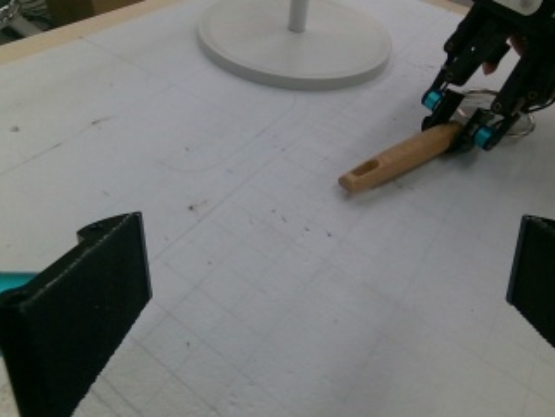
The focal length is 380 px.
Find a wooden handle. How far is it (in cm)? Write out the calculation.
Location: (427, 143)
Edge pixels: (395, 145), (408, 170)
Apparent size = √((408 − 395)² + (170 − 145)²) = 28 px
Physical size ≈ 2.1 cm
Depth = focal length × physical size ÷ apparent size = 380 × 2.1 ÷ 28 = 28.5 cm
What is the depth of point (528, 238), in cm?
8.7
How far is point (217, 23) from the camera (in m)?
0.400
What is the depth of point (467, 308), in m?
0.215
